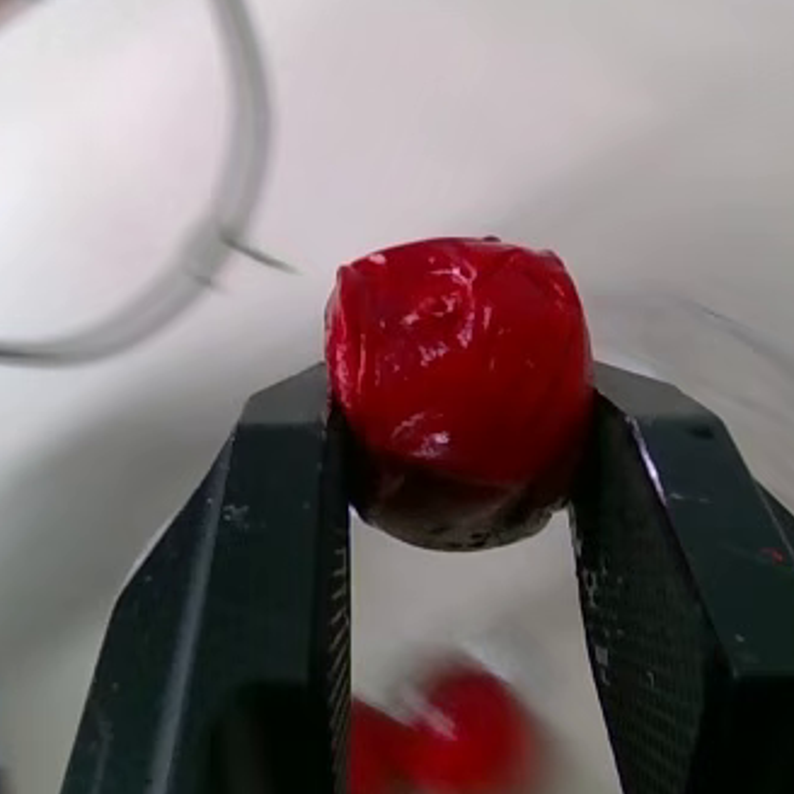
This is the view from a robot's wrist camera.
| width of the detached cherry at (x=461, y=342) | 2.2 cm |
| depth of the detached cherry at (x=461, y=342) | 8.0 cm |
